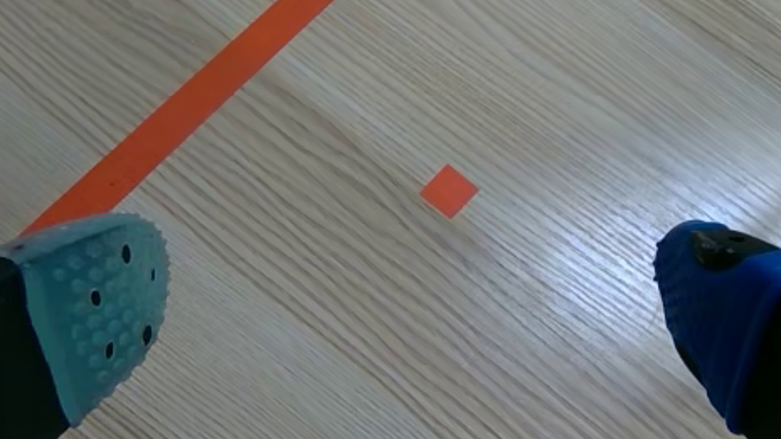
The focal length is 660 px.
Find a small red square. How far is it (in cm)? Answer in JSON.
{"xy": [450, 189], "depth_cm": 31.1}
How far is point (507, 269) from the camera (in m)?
0.303
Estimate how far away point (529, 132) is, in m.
0.327
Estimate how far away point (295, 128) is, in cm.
30.9
